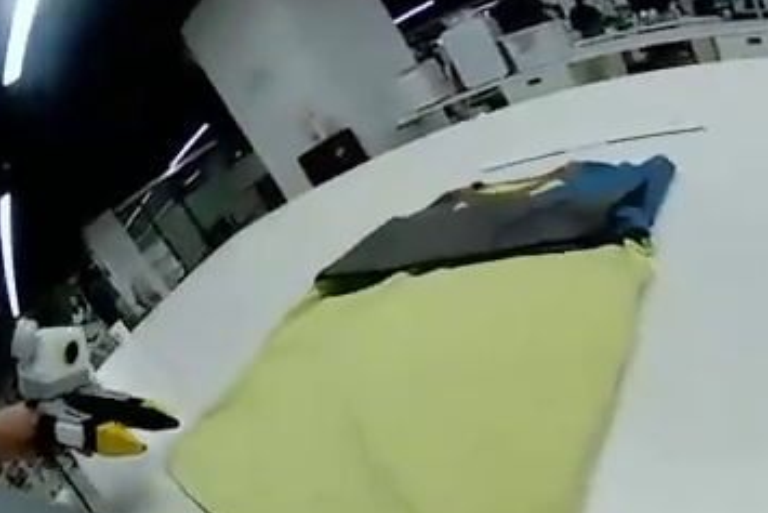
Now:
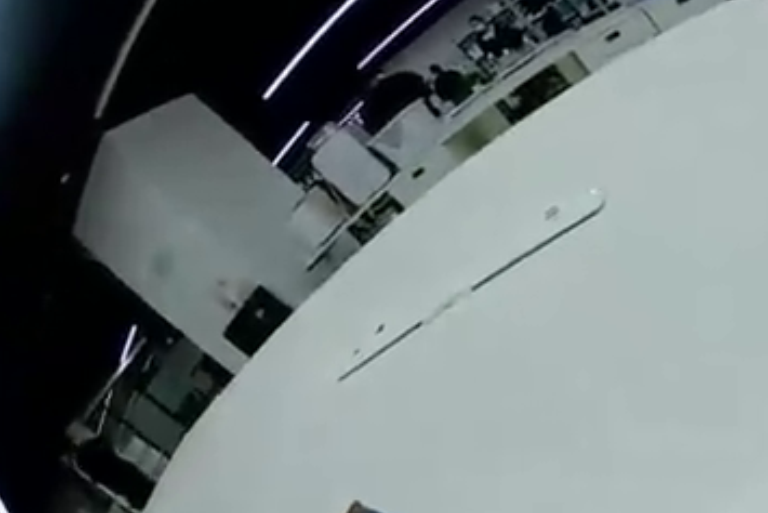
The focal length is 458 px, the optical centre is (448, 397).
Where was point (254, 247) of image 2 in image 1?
[353, 92]
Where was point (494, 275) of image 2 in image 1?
[614, 142]
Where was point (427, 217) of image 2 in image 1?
[554, 107]
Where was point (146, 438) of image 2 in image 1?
[170, 245]
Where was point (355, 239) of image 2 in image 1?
[447, 117]
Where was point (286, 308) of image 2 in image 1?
[365, 153]
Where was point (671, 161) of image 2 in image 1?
[746, 122]
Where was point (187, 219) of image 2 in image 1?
[301, 47]
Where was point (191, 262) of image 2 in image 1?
[290, 86]
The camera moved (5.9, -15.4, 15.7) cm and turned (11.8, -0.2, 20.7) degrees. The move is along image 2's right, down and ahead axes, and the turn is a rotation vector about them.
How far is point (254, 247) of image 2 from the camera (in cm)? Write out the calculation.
Match in image 1: (353, 92)
Lens distortion: too large to triangulate
Estimated depth ≈ 243.6 cm
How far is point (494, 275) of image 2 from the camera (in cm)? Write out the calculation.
Match in image 1: (614, 142)
Lens distortion: too large to triangulate
Estimated depth ≈ 34.2 cm
